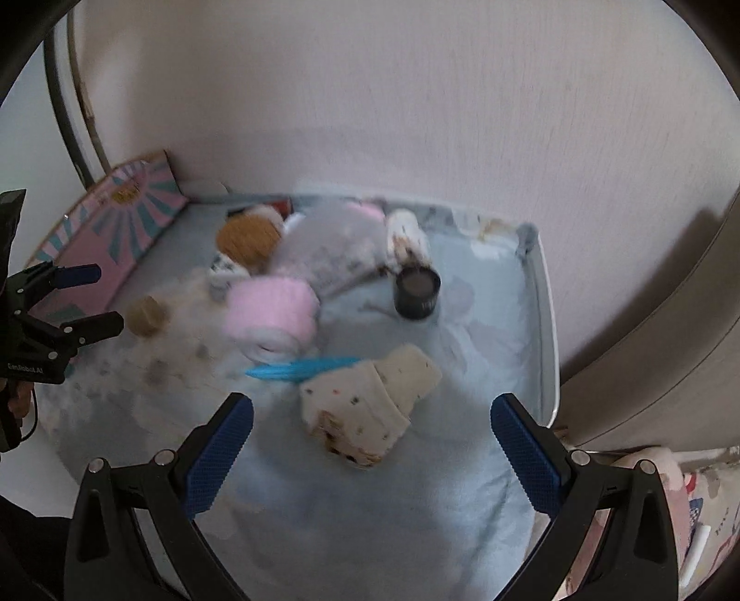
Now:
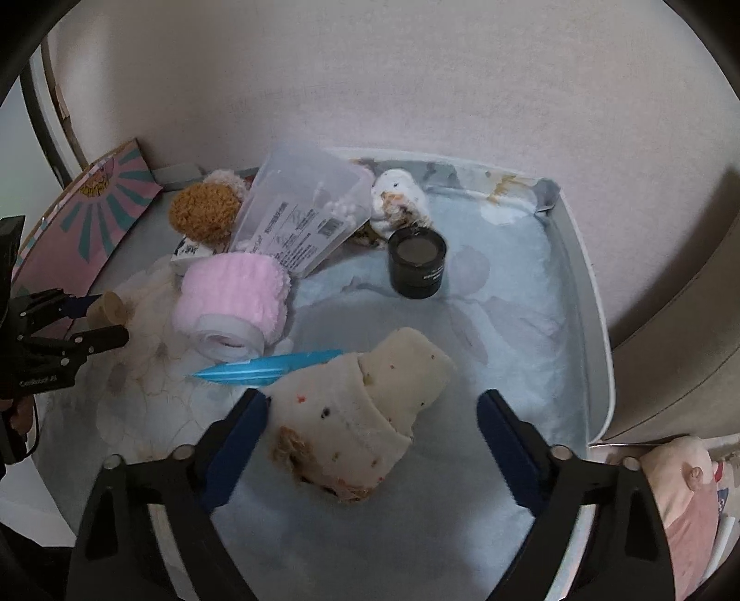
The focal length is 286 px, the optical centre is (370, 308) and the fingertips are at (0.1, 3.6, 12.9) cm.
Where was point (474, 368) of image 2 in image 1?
[457, 374]
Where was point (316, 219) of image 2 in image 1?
[343, 258]
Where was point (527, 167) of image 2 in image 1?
[513, 211]
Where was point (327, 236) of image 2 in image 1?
[350, 270]
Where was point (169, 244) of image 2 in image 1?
[203, 258]
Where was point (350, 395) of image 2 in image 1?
[372, 388]
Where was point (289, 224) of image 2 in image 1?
[321, 259]
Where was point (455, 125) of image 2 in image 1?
[455, 175]
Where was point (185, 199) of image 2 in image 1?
[235, 230]
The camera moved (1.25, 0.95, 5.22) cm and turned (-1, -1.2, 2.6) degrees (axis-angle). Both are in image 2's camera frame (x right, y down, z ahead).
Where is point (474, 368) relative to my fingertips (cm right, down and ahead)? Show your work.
Match in image 1: (457, 374)
Lens distortion: small
Without the rotation = (457, 374) rotated by (1, 1.2, -2.6) degrees = (466, 365)
Shift in x = 466 − 474 = -8 px, too small to triangulate
Depth ≈ 14.6 cm
Right of the camera ≈ 5.7 cm
Down from the camera ≈ 3.3 cm
Offset = (right, down, depth) − fingertips = (5.7, 3.3, 14.6) − (0.1, 3.6, 12.9) = (5.6, -0.3, 1.7) cm
Between the fingers? no
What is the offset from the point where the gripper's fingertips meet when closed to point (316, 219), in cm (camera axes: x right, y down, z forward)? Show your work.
Match in image 1: (343, 258)
Lens distortion: too large to triangulate
Depth ≈ 14.5 cm
Right of the camera ≈ -2.9 cm
Down from the camera ≈ -4.7 cm
Offset = (right, down, depth) − fingertips = (-2.9, -4.7, 14.5) − (0.1, 3.6, 12.9) = (-3.0, -8.3, 1.6) cm
Between the fingers? no
